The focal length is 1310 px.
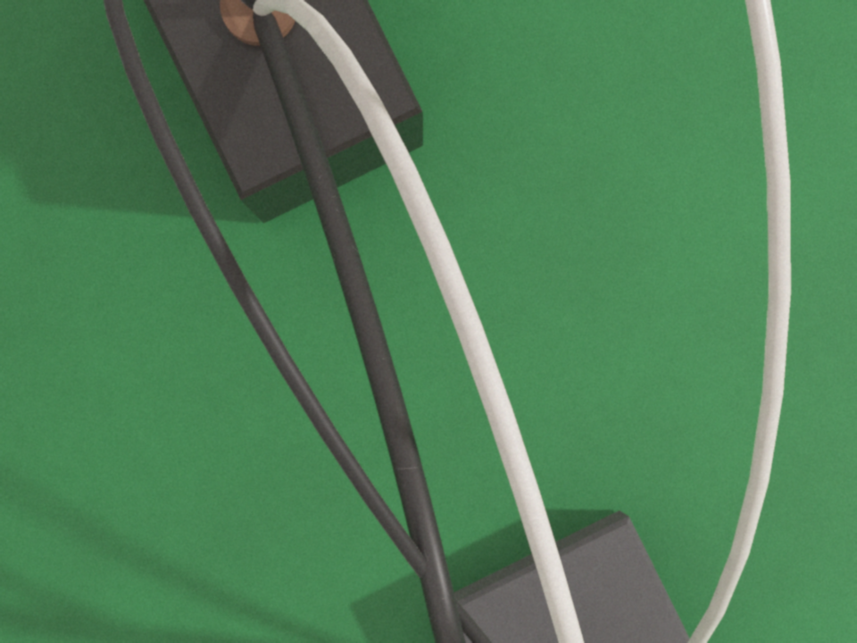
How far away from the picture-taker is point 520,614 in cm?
50.4

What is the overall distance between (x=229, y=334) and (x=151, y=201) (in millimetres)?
64

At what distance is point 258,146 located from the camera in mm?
470

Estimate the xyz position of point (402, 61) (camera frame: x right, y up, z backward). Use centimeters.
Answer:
(-1.1, 10.8, -54.3)

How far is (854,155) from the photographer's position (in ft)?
1.778

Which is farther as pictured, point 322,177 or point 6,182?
point 6,182

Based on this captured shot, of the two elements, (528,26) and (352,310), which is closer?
(352,310)

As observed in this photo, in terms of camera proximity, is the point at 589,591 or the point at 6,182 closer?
the point at 589,591

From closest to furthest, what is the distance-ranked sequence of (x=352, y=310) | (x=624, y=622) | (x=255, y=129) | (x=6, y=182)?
(x=352, y=310)
(x=255, y=129)
(x=624, y=622)
(x=6, y=182)

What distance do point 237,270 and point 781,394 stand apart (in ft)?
0.457

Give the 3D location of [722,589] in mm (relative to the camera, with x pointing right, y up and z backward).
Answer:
(83, -75, -367)

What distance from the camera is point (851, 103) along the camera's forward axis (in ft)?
1.781

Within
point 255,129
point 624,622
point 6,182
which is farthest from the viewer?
point 6,182

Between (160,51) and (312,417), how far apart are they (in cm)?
25.0

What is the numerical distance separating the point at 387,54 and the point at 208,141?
0.347ft

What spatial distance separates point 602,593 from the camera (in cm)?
50.4

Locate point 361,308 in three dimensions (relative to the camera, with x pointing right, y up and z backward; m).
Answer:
(-0.021, 0.004, -0.404)

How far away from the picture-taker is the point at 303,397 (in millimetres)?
349

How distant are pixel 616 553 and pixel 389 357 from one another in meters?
0.157

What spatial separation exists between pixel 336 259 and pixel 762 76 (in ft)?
0.581

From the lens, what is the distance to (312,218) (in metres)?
0.540

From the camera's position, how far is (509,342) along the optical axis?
538 mm

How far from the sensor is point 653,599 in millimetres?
504
